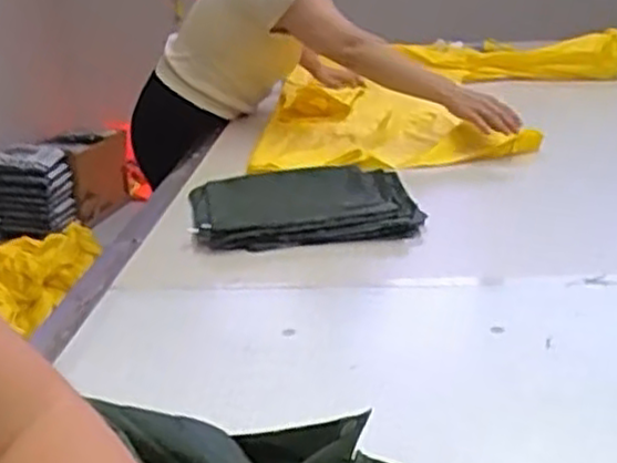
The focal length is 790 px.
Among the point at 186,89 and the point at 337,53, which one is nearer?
the point at 337,53

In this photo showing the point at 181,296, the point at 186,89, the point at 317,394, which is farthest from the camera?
the point at 186,89

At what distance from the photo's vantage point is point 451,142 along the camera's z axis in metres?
1.486

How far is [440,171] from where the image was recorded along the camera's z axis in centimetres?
137.4

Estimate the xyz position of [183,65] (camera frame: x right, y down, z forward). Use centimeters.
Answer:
(-28.8, -38.2, 181.5)

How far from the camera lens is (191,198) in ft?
4.226

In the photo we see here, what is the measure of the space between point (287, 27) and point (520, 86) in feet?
2.404

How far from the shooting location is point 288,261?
42.01 inches

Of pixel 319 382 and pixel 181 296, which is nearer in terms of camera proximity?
pixel 319 382

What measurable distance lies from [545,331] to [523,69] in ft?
4.569

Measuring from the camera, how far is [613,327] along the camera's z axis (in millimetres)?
827

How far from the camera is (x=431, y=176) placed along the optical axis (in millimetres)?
1351

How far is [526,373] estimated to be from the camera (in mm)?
754

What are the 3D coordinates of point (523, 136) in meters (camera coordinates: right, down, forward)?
(0.387, -0.171, 1.424)

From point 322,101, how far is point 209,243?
79.6 cm

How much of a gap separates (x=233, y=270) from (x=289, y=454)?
46.7cm

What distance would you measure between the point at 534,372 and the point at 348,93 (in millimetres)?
1200

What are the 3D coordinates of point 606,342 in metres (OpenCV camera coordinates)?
(0.298, 0.111, 0.798)

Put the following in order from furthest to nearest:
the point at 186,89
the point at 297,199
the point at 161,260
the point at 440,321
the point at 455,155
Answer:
the point at 186,89
the point at 455,155
the point at 297,199
the point at 161,260
the point at 440,321

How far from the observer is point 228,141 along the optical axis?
5.914 feet

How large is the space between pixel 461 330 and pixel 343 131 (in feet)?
2.839

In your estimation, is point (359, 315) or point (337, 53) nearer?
point (359, 315)

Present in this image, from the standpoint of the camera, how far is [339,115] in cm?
177.4
